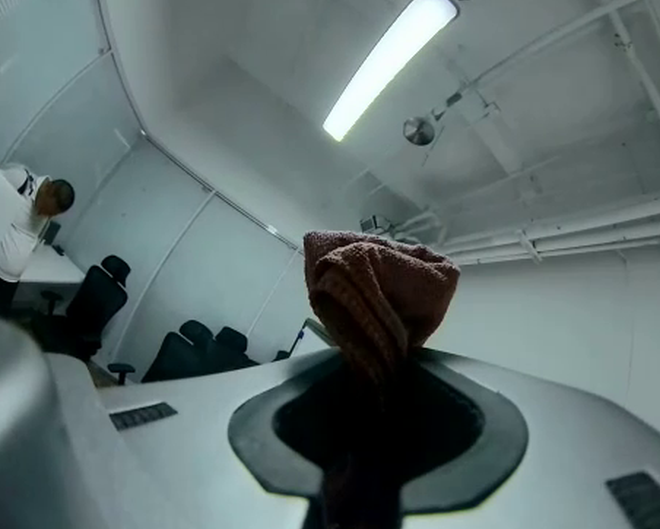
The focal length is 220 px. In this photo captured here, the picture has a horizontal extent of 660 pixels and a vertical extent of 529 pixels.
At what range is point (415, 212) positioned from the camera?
3.129 metres

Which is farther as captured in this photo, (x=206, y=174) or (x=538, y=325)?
(x=206, y=174)

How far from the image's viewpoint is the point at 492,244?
56.75 inches

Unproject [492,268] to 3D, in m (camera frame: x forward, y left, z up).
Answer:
(1.783, -1.570, -0.070)

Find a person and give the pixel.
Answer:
(25,233)

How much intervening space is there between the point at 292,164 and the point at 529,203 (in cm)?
290.2

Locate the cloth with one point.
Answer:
(377, 290)

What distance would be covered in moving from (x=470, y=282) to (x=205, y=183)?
3.164 metres

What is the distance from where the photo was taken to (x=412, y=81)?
1423 mm

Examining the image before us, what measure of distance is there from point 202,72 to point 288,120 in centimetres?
136.9

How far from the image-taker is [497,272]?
5.633ft

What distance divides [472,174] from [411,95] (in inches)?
42.35

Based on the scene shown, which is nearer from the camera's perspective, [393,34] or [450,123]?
[393,34]

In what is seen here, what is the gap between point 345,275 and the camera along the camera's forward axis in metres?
0.090

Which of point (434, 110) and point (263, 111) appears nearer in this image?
point (434, 110)

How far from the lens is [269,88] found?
237.1 centimetres

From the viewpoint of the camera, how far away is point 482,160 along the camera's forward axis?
5.584 feet

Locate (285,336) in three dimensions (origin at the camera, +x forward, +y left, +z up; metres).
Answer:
(2.624, 0.536, -0.849)

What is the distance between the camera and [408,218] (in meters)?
3.199
